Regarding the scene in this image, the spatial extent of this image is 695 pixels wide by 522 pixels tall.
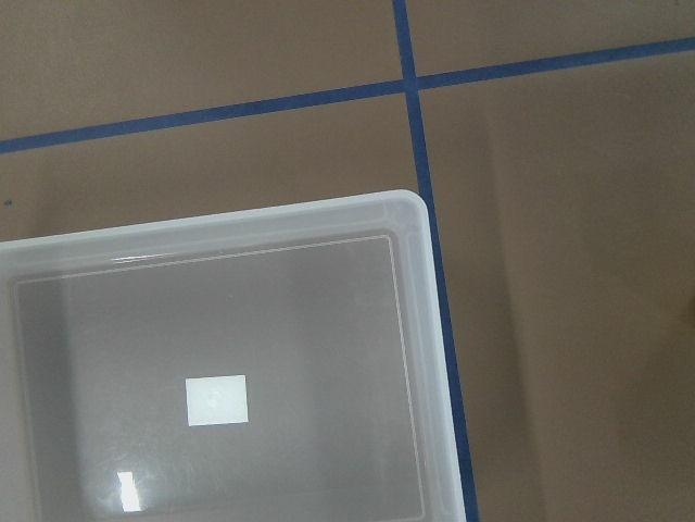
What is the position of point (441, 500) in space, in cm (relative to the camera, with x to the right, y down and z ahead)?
(6.8, 17.2, 36.7)

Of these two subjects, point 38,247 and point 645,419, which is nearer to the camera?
point 38,247

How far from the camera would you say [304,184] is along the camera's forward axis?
15.00 inches

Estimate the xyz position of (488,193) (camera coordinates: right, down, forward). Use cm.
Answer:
(10.4, -5.3, 37.7)

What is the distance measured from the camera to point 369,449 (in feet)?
1.225

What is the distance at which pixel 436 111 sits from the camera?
380mm

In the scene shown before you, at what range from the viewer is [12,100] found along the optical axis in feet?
1.279

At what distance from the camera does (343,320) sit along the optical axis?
37.7 cm

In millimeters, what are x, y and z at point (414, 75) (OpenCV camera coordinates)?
(50, -142, 381)

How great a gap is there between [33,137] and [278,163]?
0.630 feet

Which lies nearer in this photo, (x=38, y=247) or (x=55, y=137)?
(x=38, y=247)

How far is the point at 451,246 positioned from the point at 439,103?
4.23 inches

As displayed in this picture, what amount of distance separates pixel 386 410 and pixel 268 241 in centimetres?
15.2

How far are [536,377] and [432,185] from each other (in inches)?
6.36

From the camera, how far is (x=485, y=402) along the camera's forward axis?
372 millimetres

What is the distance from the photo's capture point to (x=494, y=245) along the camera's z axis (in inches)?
14.79

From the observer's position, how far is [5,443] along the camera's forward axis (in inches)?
15.03

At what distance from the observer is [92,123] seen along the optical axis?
0.387 m

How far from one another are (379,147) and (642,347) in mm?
244

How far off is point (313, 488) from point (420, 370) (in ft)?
0.390

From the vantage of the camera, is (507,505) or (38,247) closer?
(38,247)
